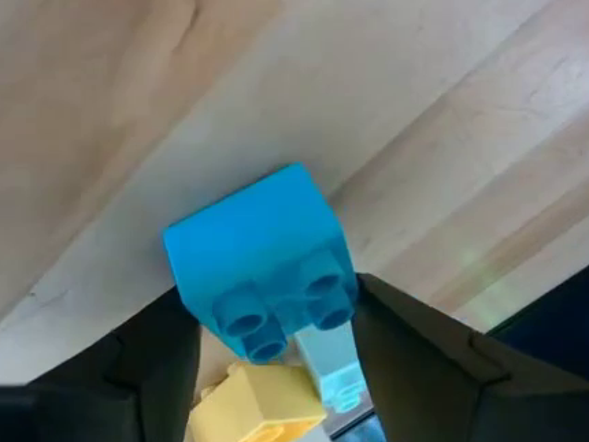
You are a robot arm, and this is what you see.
> Any idea how wide the small blue brick at pixel (256, 249) is?
approx. 3.2 cm
> What distance separates the small blue brick at pixel (256, 249) from the camera?
approx. 8.5 cm
